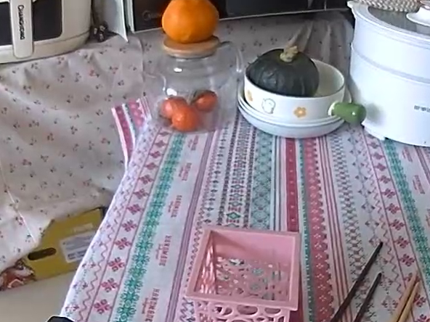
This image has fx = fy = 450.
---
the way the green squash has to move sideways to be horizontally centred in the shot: left.
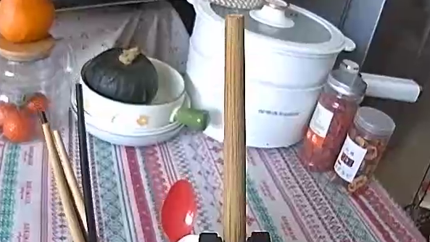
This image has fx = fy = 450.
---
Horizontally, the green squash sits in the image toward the left.
